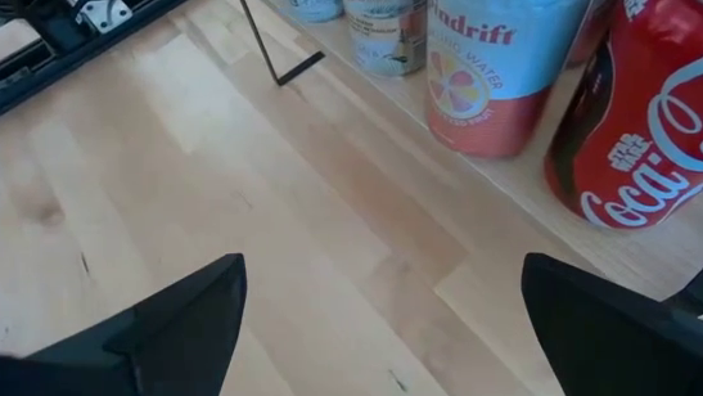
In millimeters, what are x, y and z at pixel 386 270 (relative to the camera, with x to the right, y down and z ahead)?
(30, 64, 368)

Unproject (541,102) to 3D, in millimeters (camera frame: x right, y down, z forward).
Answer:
(90, -45, 199)

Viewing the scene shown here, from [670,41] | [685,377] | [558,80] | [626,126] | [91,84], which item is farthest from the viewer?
[91,84]

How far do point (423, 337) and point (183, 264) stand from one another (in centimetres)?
23.4

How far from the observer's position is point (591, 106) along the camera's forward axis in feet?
0.541

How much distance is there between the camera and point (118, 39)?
572mm

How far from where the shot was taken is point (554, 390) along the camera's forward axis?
307 millimetres

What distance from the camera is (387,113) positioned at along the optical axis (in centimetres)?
44.8

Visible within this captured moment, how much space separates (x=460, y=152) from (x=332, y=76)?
11.33 inches

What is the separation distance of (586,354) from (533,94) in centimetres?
13.5

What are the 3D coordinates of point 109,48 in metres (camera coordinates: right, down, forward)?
(-0.335, -0.208, 0.572)

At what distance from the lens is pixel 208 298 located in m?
0.080

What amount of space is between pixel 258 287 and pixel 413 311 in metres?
0.139

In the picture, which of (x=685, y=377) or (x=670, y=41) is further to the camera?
(x=670, y=41)

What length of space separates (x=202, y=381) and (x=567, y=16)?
16.7cm

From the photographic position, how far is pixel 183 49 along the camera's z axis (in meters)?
0.548

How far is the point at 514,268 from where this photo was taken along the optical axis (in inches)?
13.88

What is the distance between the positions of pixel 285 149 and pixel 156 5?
325mm

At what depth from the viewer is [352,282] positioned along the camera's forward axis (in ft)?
1.206

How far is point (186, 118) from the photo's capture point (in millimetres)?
488

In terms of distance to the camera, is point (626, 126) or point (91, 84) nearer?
point (626, 126)

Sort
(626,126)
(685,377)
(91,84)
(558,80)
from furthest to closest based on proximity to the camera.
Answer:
1. (91,84)
2. (558,80)
3. (626,126)
4. (685,377)

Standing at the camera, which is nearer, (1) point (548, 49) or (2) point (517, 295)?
(1) point (548, 49)
